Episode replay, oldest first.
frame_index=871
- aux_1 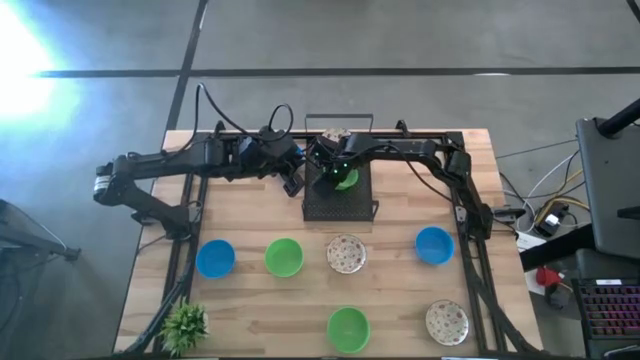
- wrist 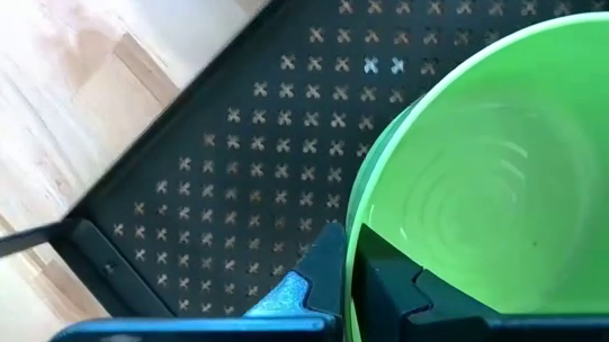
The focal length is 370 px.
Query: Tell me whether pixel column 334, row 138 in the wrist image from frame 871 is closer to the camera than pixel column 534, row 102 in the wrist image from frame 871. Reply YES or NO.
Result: NO
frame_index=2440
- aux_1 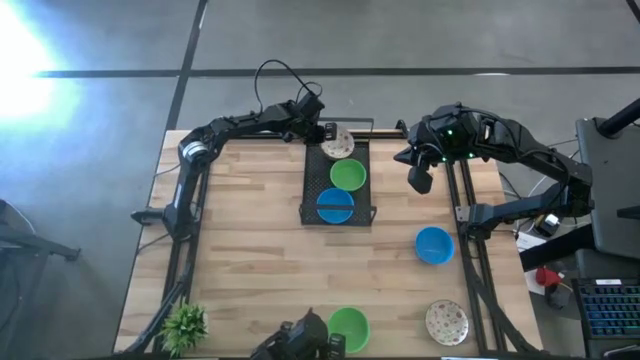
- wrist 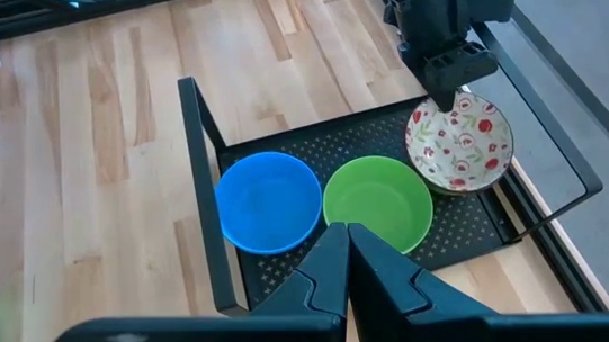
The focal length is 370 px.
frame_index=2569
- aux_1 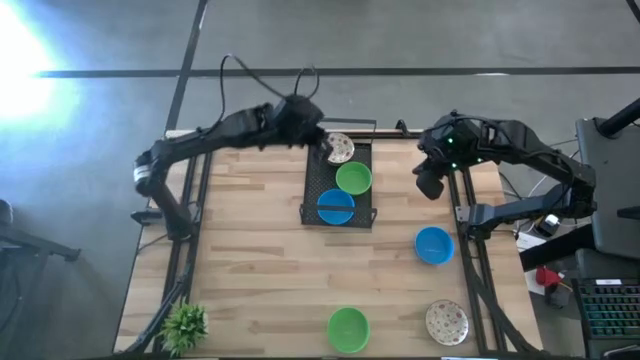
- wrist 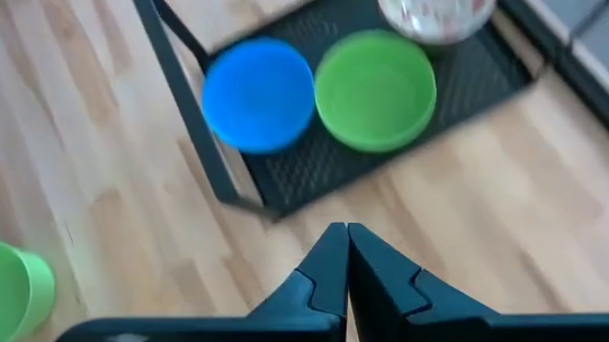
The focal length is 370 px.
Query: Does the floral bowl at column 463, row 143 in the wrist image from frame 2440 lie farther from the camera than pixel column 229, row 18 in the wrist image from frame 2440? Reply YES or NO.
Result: NO
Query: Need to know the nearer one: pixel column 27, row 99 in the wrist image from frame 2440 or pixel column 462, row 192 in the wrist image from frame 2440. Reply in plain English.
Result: Of pixel column 27, row 99 in the wrist image from frame 2440 and pixel column 462, row 192 in the wrist image from frame 2440, the lower depth value goes to pixel column 462, row 192 in the wrist image from frame 2440.
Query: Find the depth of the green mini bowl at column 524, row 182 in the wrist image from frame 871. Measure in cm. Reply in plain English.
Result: The distance from the camera to the green mini bowl at column 524, row 182 in the wrist image from frame 871 is 13.1 cm.
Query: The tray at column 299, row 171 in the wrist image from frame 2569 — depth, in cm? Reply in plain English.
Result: The camera sees the tray at column 299, row 171 in the wrist image from frame 2569 at a depth of 41.1 cm.
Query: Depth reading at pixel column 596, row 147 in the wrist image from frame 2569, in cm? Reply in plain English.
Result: The camera depth at pixel column 596, row 147 in the wrist image from frame 2569 is 36.1 cm.
